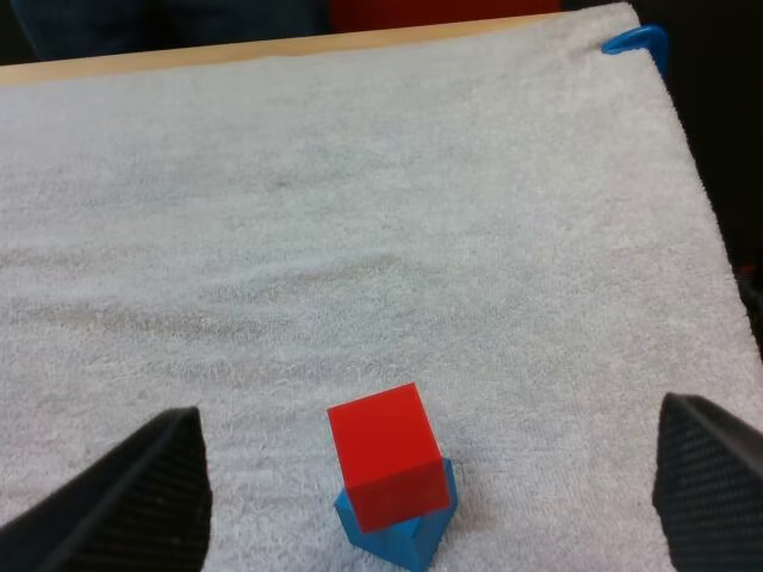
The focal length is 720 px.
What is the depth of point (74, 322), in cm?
45.8
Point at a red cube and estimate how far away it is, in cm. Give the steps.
Position in the image: (390, 461)
Opposite edges: (370, 395), (407, 517)
Apparent size = sqrt((407 - 370)**2 + (517 - 395)**2) = 127 px
Actual size ~ 5.2 cm
Distance = focal length * actual size / apparent size = 720 * 5.2 / 127 = 29.5 cm
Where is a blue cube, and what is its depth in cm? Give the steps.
Position in the image: (407, 542)
Opposite edges: (349, 541), (456, 508)
Apparent size = sqrt((456 - 349)**2 + (541 - 508)**2) = 112 px
Actual size ~ 5.1 cm
Distance = focal length * actual size / apparent size = 720 * 5.1 / 112 = 32.8 cm
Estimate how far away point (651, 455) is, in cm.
34.7
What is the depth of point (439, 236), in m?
0.471
